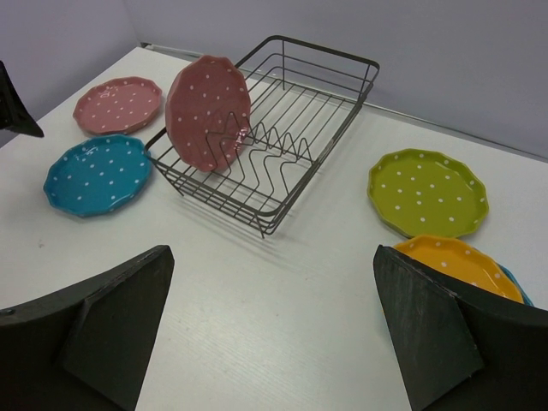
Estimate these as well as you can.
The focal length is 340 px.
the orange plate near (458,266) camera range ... 47 centimeters.
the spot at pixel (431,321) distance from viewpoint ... 9 centimeters.
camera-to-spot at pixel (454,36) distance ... 56 centimeters.
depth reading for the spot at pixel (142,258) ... 12 centimeters.
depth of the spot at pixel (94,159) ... 66 centimeters.
